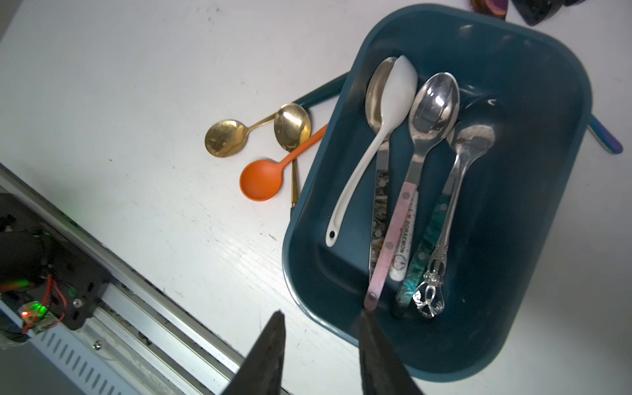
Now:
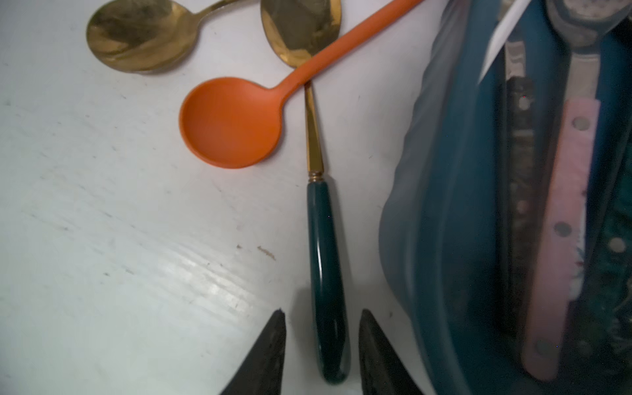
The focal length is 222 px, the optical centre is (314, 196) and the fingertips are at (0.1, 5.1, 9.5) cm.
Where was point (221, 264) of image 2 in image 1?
[253, 240]
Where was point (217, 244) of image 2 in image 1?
[252, 232]
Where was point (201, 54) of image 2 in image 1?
[249, 145]
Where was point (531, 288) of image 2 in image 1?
[373, 271]
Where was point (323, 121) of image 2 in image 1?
[300, 177]
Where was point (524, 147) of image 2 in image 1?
[381, 204]
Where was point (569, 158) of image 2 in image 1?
[397, 212]
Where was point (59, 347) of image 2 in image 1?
[190, 268]
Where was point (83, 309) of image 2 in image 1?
[199, 254]
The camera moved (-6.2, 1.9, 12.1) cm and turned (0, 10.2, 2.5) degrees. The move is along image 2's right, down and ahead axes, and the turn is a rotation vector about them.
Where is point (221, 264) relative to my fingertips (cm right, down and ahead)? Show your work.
In image 1: (253, 240)
Lens distortion: small
With the camera's turn undone = (253, 240) rotated by (0, -10.2, -2.5) degrees = (210, 247)
Shift in y = 247 - 264 = -17 px
Pixels from centre = 247 - 196 = 51 px
Depth = (focal length * move down - pixels from centre * move ahead) / shift = (222 * 1.9 - 51 * 12.1) / (-17) = (421.8 - 617.1) / (-17) = -195.3 / (-17) = 11.5 cm
Right of the camera ~ -4.9 cm
Down from the camera ~ 3.3 cm
From the fingertips = (right, down, depth) - fingertips = (-4.9, 3.3, 11.5) - (0.1, 5.1, 9.5) = (-5.0, -1.8, 2.0) cm
Would the fingertips close on that exact spot? no
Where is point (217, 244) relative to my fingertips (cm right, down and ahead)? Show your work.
In image 1: (252, 232)
Lens distortion: small, but non-square pixels can throw off triangulation
Estimated depth ~ 10.7 cm
Right of the camera = (x - centre x) * depth / focal length = (217 - 314) * 10.7 / 222 = -4.7 cm
Down from the camera = (y - centre y) * depth / focal length = (244 - 196) * 10.7 / 222 = 2.3 cm
From the fingertips = (right, down, depth) - fingertips = (-4.7, 2.3, 10.7) - (0.1, 5.1, 9.5) = (-4.8, -2.8, 1.2) cm
Would the fingertips close on that exact spot? no
